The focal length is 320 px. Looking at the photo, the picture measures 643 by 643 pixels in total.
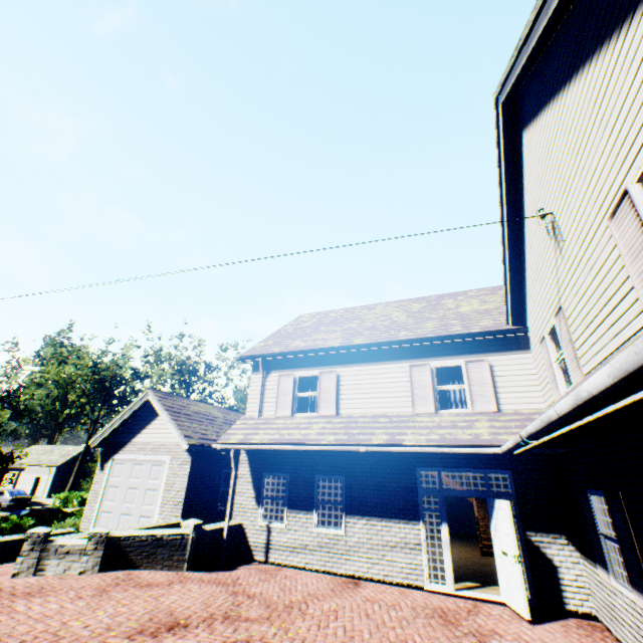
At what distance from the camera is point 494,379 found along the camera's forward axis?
987 centimetres

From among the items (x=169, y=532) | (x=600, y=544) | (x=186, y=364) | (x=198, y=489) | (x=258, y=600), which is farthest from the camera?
(x=186, y=364)

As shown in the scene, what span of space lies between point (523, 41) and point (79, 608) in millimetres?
12832

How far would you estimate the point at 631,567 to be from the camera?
16.9 feet

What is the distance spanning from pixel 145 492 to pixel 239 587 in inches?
287

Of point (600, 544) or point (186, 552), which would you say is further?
point (186, 552)

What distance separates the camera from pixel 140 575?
308 inches

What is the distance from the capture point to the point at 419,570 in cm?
870

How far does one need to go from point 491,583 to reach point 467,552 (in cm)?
402

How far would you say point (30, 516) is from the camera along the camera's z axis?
47.0 ft

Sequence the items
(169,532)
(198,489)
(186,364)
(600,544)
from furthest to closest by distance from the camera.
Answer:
(186,364) → (198,489) → (169,532) → (600,544)

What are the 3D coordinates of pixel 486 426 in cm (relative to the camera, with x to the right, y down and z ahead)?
(457, 291, 890)

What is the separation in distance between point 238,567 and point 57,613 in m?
4.88

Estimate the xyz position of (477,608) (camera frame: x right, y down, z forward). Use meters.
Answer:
(3.68, 6.75, 7.57)

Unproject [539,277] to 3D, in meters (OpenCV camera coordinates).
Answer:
(5.41, -1.09, 8.00)

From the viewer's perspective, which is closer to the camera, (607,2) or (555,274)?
(607,2)

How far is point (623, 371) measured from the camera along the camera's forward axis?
1.77 m

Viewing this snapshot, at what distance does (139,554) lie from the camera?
8.36m

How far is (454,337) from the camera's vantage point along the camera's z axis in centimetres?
1041

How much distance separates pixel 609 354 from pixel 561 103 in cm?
428

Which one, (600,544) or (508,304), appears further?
(508,304)

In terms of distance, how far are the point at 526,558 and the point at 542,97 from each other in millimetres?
10422

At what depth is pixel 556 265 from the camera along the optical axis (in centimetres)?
674
